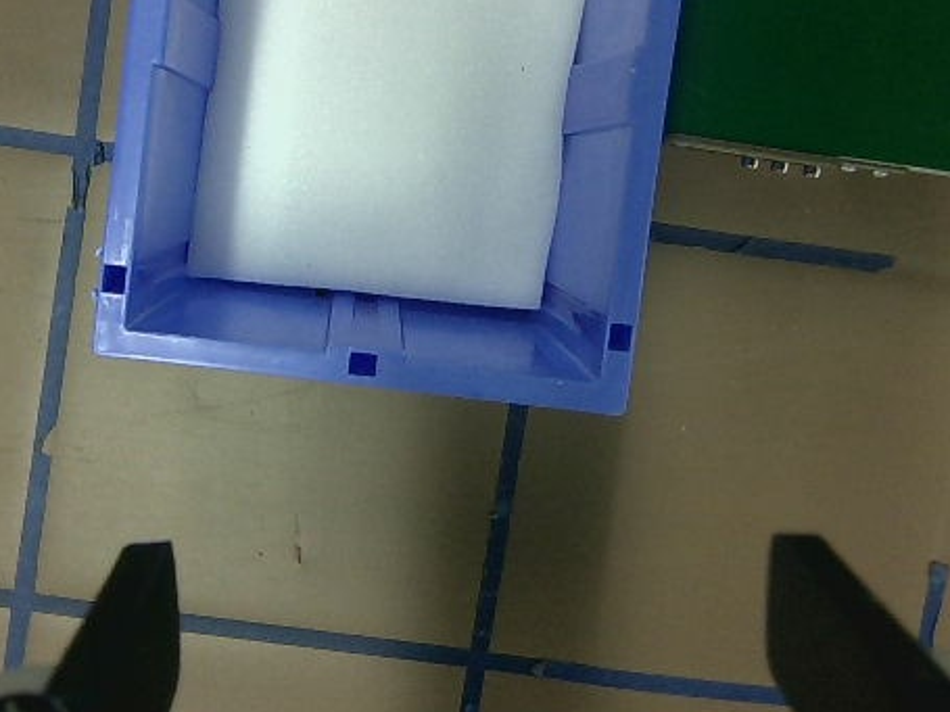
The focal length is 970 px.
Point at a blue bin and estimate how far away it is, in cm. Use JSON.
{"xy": [562, 353], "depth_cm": 39.9}
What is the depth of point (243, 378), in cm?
49.0
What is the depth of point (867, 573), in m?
0.503
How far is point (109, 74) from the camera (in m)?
0.482
